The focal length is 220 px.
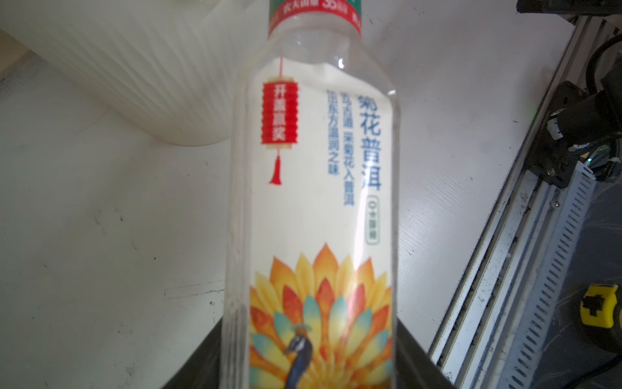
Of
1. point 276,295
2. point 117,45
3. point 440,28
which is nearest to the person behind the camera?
point 276,295

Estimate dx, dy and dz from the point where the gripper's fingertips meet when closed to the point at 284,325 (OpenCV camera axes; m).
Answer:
(-0.006, -0.018, -0.036)

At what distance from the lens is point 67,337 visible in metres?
0.26

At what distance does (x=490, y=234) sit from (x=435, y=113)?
0.653ft

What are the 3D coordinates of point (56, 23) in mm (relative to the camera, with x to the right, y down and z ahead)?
(-158, -100, 135)

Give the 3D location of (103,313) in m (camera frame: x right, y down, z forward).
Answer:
(-0.253, 0.136, 0.264)

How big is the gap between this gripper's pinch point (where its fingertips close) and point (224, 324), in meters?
0.04

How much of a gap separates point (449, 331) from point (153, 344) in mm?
380

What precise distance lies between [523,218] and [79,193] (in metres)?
0.66

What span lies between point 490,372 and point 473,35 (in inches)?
20.76

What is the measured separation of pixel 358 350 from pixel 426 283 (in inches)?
11.80

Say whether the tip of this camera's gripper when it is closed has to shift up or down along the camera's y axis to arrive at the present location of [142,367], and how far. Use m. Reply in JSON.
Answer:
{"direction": "down", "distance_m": 0.140}

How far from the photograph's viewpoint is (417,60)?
0.39 meters

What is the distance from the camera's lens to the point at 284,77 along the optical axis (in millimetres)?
63

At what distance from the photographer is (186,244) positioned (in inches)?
11.40

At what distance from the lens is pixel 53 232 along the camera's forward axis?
0.915 feet

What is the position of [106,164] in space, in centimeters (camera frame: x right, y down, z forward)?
(-28.6, -4.0, 30.3)

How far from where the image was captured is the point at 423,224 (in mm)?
326

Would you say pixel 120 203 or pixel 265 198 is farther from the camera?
pixel 120 203

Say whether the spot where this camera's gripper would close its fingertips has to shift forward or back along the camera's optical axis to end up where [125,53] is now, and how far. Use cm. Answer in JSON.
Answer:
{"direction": "forward", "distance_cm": 6.7}

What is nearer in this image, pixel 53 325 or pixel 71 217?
pixel 53 325

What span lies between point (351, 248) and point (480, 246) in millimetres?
366

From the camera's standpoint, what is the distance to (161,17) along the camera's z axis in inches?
5.78

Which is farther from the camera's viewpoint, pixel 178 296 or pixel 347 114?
pixel 178 296

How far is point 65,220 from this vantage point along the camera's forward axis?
0.28 meters

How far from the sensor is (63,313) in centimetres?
26.1

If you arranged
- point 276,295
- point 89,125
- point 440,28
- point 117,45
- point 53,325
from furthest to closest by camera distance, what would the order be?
1. point 440,28
2. point 89,125
3. point 53,325
4. point 117,45
5. point 276,295
